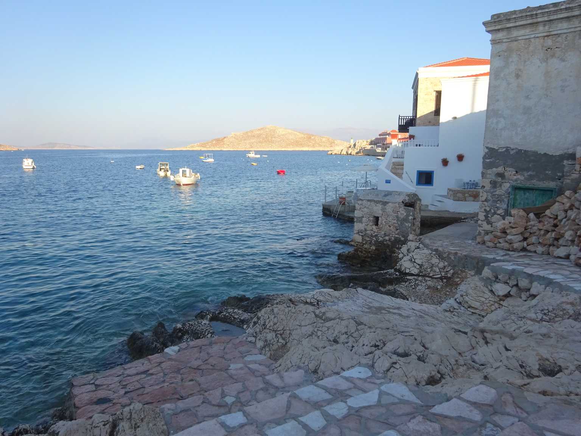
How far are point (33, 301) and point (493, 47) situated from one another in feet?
49.3

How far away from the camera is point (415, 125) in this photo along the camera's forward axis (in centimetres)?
2653

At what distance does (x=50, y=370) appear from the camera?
27.9 ft

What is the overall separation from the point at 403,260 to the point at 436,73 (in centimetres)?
1639

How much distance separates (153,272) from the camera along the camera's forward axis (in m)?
14.9

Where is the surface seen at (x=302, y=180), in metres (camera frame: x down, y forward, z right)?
(-5.19, 56.53, 1.69)

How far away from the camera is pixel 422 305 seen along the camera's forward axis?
9.59 meters

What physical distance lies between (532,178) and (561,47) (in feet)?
10.8

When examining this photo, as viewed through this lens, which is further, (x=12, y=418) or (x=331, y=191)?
(x=331, y=191)

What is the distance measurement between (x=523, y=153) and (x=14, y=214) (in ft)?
99.1

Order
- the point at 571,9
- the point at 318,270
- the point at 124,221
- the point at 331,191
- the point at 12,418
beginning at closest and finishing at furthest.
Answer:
the point at 12,418 < the point at 571,9 < the point at 318,270 < the point at 124,221 < the point at 331,191

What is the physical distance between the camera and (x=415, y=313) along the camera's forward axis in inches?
339

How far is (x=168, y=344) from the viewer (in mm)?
8625

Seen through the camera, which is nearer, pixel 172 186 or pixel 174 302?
pixel 174 302

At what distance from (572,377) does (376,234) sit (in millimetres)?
10645

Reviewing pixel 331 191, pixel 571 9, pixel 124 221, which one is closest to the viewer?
pixel 571 9

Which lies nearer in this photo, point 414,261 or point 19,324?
point 19,324

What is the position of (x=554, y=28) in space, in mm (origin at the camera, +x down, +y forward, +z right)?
(-4718, 10242, 6588)

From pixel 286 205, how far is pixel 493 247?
2191cm

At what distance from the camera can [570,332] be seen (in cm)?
579

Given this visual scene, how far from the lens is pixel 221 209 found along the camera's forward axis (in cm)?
3081

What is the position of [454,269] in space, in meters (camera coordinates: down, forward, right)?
(1.43, 11.43, 4.57)

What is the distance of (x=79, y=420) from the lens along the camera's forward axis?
464 cm
